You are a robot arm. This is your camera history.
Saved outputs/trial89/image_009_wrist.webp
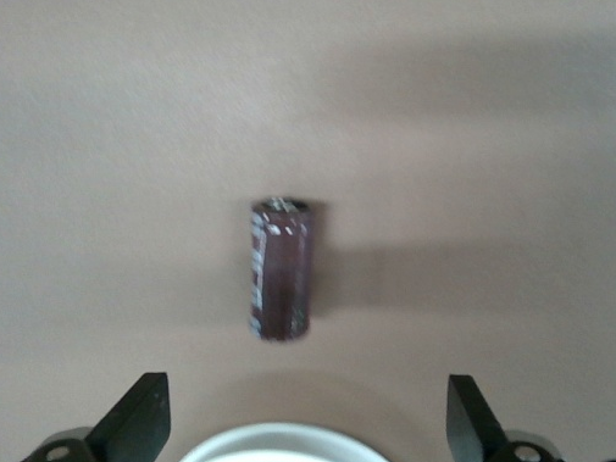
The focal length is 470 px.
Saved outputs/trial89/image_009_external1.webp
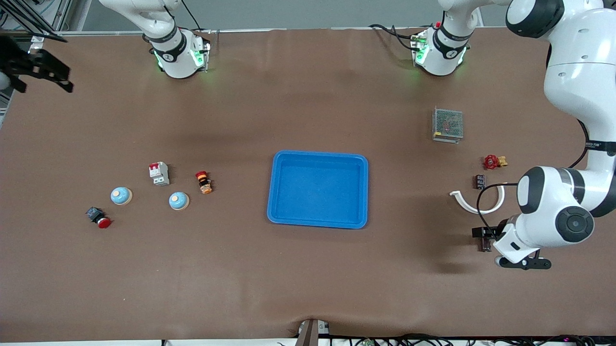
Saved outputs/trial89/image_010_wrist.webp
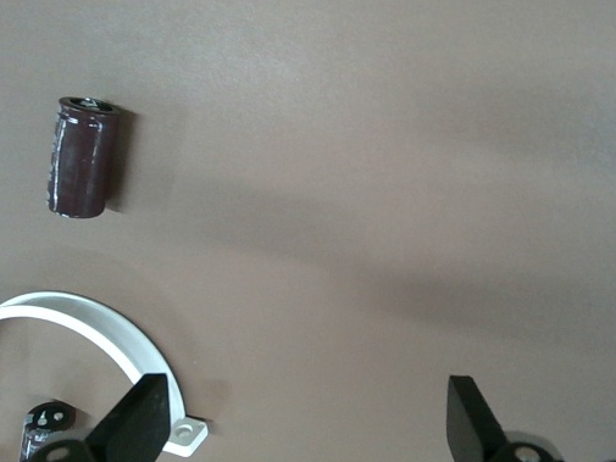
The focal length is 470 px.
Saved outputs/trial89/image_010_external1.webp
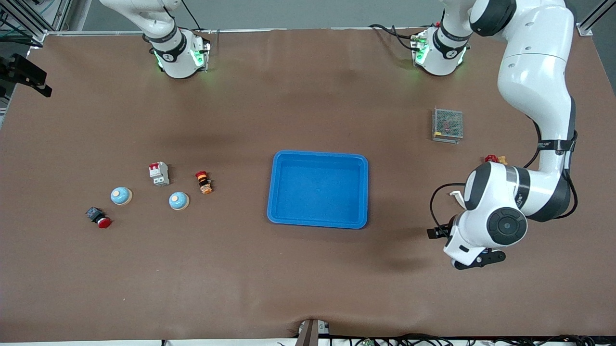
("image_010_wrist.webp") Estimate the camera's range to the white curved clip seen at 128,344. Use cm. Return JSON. {"estimate_cm": 30.0}
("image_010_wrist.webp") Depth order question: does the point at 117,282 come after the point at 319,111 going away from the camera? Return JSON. {"estimate": true}
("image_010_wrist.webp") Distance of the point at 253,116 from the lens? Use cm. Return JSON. {"estimate_cm": 25.5}
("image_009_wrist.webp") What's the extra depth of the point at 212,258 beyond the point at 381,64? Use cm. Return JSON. {"estimate_cm": 3.7}
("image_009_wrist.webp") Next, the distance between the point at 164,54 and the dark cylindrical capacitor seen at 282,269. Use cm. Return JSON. {"estimate_cm": 11.2}
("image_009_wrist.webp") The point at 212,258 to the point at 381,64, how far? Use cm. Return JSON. {"estimate_cm": 12.4}
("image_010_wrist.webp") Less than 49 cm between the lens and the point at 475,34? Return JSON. {"estimate": true}
